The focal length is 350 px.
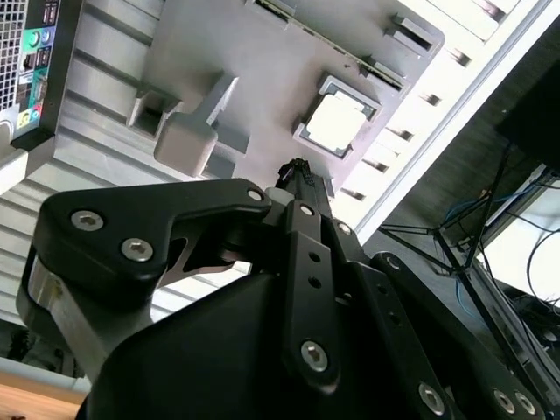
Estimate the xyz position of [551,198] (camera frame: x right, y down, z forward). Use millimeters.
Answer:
(932, -31, 1170)

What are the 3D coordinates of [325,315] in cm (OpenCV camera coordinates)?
(1.0, 2.4, 7.7)

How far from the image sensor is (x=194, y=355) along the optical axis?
0.062 m

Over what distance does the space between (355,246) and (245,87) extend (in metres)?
0.233

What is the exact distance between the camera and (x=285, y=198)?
0.135 m

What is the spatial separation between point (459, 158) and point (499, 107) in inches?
8.15

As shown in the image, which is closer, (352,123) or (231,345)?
(231,345)

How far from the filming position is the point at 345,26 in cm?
28.4

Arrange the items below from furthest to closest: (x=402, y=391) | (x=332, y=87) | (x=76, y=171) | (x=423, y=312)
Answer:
(x=76, y=171)
(x=332, y=87)
(x=423, y=312)
(x=402, y=391)

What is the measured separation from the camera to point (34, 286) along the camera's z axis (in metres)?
0.081

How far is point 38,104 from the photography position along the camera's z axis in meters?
0.303

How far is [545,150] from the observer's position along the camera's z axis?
987 mm

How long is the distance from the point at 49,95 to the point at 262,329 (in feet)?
1.089

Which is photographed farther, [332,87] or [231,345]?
[332,87]

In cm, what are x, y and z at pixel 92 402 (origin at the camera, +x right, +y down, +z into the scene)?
(-2.9, 3.0, 5.3)

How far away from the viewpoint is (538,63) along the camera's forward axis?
1072 mm

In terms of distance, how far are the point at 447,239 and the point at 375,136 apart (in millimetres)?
1189

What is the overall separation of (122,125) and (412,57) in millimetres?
277

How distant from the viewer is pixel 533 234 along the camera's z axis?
1259mm

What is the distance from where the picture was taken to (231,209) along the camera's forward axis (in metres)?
0.103

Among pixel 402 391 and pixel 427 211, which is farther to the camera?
pixel 427 211

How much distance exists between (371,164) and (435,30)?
0.132 m

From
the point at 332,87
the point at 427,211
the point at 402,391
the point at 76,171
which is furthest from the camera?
the point at 427,211
